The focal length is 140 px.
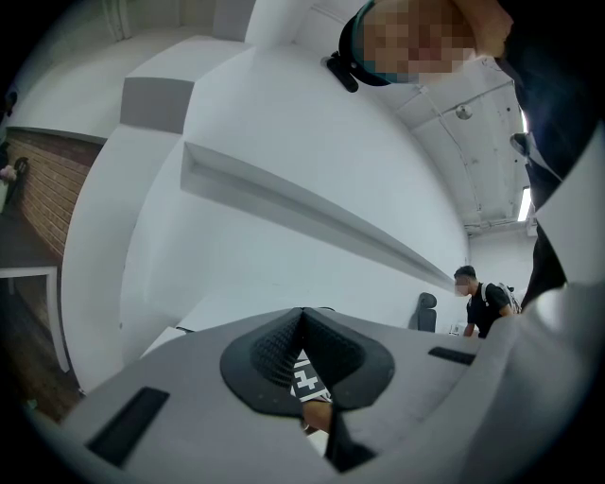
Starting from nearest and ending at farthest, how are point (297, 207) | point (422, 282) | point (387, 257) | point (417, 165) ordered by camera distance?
1. point (297, 207)
2. point (387, 257)
3. point (417, 165)
4. point (422, 282)

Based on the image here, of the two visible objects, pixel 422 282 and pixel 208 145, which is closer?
pixel 208 145

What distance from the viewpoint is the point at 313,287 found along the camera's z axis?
2.420 ft

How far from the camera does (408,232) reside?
88.8 centimetres

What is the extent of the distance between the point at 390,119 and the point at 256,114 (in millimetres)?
1406

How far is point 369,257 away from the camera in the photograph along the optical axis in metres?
0.93

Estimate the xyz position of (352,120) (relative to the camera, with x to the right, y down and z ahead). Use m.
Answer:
(0.330, -0.805, 0.761)

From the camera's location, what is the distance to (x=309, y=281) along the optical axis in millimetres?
734

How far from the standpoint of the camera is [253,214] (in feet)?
2.14

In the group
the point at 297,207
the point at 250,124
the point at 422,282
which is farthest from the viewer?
the point at 422,282

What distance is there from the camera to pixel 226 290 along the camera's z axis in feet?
1.86

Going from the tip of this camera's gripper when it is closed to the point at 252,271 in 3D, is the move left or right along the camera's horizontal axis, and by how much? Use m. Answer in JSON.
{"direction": "left", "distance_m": 0.236}

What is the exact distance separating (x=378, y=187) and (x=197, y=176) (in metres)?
0.98

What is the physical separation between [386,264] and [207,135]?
1.31 m

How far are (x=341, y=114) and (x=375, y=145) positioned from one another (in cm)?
31.4

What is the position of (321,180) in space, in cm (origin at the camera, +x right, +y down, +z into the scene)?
(8.5, -27.0, 60.6)

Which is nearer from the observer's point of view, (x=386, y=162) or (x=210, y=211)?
(x=210, y=211)

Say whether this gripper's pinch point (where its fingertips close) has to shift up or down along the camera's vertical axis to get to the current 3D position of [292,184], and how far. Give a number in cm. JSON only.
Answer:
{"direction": "up", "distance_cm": 28.8}

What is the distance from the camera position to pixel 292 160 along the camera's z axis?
55.5 centimetres

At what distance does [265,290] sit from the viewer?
2.088ft

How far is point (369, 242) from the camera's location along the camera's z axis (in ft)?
3.09

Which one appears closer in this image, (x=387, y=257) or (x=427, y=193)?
(x=387, y=257)

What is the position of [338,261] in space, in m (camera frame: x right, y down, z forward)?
(0.212, 0.124, 0.821)

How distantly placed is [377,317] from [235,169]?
128.4 cm

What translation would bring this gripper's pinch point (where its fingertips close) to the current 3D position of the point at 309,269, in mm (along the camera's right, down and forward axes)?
(27, 102, 631)

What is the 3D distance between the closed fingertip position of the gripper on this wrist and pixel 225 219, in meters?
0.62

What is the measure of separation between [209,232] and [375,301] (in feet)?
3.65
